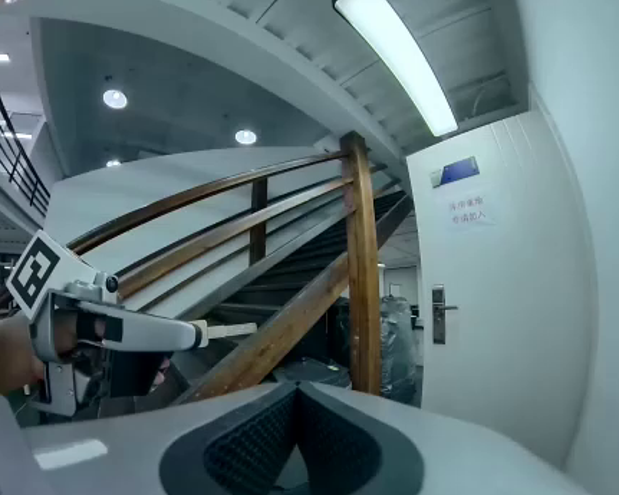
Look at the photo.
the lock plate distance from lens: 1.12 meters
